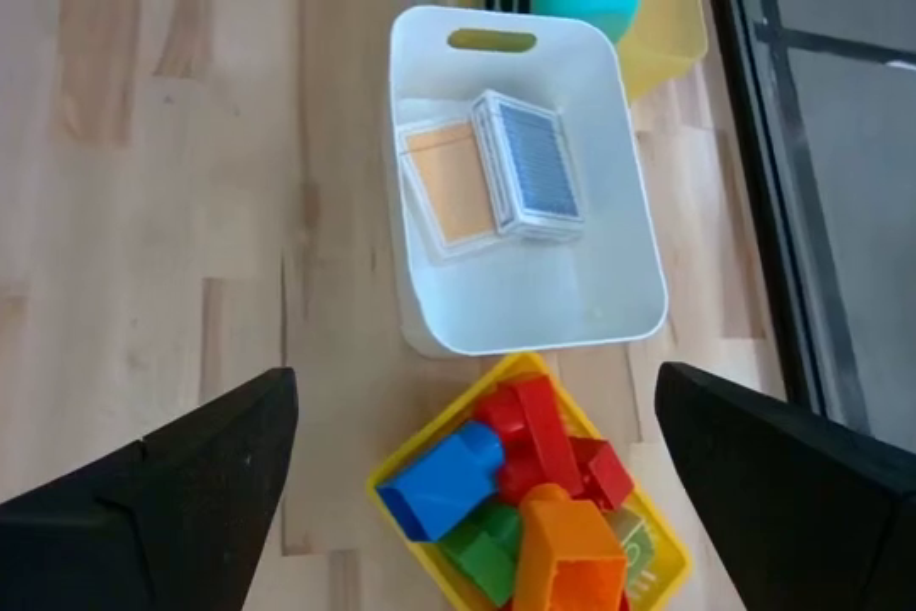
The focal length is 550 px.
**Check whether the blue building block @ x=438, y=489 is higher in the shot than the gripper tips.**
no

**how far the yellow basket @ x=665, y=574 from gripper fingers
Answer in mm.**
253 mm

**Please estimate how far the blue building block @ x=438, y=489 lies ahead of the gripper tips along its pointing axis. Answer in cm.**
10.0 cm

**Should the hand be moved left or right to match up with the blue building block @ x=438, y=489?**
left

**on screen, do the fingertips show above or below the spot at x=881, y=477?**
above

